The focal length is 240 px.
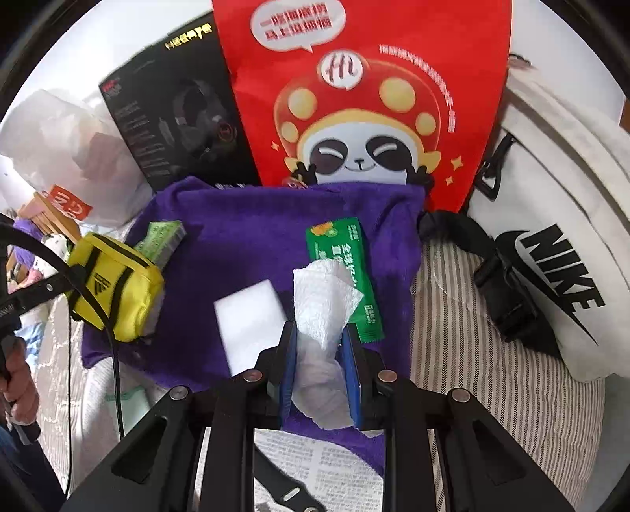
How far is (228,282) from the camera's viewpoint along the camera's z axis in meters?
0.23

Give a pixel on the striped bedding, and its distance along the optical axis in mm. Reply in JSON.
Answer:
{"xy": [492, 394], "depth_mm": 147}

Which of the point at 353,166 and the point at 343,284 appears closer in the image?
the point at 343,284

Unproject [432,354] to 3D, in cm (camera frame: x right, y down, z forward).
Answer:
(9.3, 7.2, 17.7)

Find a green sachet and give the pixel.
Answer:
(347,272)

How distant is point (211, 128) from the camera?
214mm

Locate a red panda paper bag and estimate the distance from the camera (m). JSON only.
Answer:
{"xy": [366, 99], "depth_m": 0.155}

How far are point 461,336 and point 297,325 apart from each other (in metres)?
0.15

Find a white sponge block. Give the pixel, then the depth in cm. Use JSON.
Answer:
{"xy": [252, 315], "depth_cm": 17.0}

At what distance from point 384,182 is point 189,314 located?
0.752 ft

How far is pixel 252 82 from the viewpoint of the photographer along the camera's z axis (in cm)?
16.2

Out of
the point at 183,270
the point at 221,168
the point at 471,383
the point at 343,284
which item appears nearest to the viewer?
the point at 343,284

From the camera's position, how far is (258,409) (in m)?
0.07

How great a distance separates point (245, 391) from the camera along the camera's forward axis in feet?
0.23

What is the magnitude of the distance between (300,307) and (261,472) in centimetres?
14.7

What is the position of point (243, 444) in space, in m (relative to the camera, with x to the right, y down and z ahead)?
(-0.021, 0.047, 0.050)

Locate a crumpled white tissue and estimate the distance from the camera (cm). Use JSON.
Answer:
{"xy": [321, 311], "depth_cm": 11.2}

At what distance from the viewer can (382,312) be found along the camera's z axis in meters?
0.19

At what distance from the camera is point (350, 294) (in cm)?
11.8

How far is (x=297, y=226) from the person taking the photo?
0.836ft

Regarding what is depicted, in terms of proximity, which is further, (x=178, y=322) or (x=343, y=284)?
(x=178, y=322)

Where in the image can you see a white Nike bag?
[551, 236]

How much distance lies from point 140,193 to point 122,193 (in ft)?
0.11
